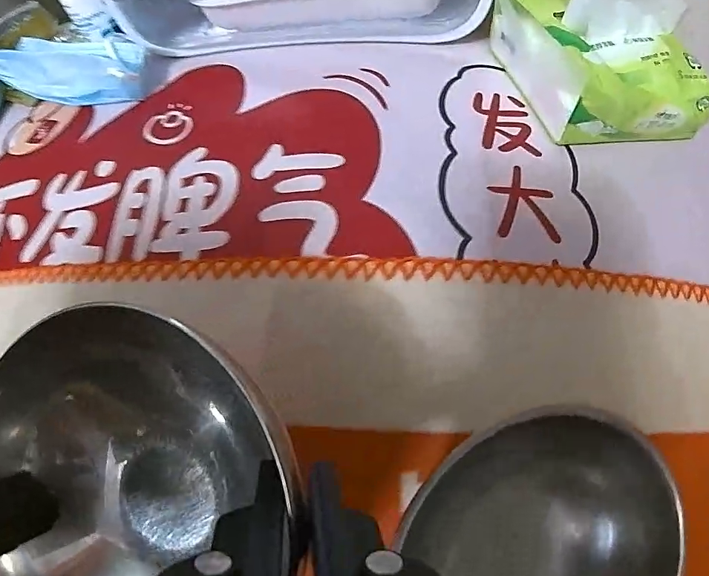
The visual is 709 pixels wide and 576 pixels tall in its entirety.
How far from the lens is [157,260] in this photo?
0.22 m

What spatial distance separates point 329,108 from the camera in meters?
0.26

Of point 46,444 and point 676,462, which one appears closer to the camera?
point 46,444

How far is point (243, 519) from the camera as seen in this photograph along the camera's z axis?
85 millimetres

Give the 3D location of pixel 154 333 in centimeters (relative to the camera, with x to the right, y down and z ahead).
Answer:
(-6.0, 1.3, 12.7)

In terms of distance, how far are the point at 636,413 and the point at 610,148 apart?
161 millimetres

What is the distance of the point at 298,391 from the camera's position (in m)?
0.19

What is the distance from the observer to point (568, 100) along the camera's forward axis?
0.708ft

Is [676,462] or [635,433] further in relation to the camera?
[676,462]

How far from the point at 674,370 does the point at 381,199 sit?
0.18m

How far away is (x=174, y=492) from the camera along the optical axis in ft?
0.45

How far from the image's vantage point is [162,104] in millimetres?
271

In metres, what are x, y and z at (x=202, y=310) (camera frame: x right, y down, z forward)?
(-0.073, 0.010, 0.209)

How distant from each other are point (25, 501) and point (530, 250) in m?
0.24

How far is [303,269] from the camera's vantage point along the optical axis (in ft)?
0.70

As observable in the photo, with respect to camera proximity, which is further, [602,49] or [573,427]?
[602,49]

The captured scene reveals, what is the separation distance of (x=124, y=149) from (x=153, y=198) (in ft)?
0.18
